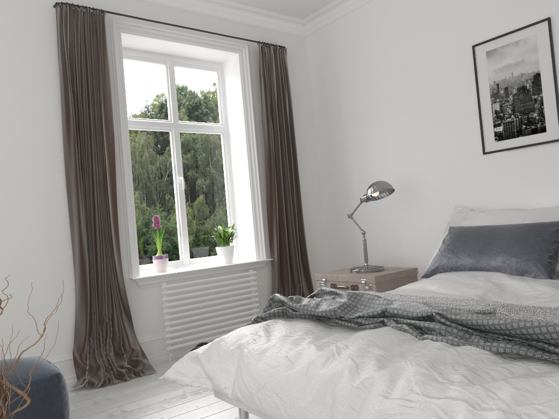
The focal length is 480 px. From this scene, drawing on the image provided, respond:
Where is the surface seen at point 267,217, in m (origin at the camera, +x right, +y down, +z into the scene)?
(-0.12, 0.07, 4.53)

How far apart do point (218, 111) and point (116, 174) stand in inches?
54.9

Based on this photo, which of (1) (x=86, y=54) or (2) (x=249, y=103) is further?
(2) (x=249, y=103)

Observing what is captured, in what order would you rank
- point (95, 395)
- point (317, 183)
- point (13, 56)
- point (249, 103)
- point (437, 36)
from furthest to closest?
point (317, 183)
point (249, 103)
point (437, 36)
point (13, 56)
point (95, 395)

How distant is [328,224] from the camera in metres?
4.88

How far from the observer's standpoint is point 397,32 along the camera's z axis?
162 inches

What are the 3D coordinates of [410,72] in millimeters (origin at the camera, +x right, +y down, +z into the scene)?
(1089, -1134, 4015)

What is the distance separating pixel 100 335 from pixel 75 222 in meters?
0.82

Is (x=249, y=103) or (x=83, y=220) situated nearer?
(x=83, y=220)

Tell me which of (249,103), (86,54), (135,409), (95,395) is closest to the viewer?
(135,409)

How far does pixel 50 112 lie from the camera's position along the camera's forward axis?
3434 millimetres

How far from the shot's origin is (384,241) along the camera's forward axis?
14.2ft

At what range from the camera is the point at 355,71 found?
4499 millimetres

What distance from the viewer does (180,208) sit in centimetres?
435

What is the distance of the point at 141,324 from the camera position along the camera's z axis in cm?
372

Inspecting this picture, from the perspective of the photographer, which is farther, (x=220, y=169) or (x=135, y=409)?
(x=220, y=169)

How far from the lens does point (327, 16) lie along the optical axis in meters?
4.71

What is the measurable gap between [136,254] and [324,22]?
2.86 m

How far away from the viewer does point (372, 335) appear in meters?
1.83

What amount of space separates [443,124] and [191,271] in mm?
2320

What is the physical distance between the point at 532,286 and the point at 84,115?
3104 millimetres

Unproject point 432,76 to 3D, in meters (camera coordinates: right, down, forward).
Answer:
(1.22, -1.06, 3.86)

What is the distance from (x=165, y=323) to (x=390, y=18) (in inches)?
123
